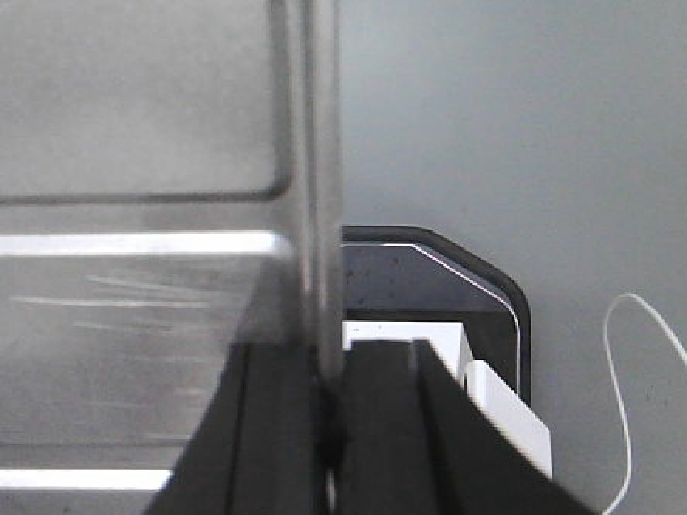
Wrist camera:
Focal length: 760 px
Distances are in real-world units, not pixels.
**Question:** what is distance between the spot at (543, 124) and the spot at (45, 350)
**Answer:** 87.4 centimetres.

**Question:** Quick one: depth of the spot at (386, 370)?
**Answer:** 11.4 centimetres.

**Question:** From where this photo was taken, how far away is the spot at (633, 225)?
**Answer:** 91.1 centimetres.

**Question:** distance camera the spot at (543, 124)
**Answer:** 93.4 centimetres.

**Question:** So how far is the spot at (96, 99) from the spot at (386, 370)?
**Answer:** 5.9 centimetres.

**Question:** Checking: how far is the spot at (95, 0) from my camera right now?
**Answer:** 11.2 centimetres.

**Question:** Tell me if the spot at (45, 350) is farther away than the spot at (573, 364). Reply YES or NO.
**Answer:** NO.

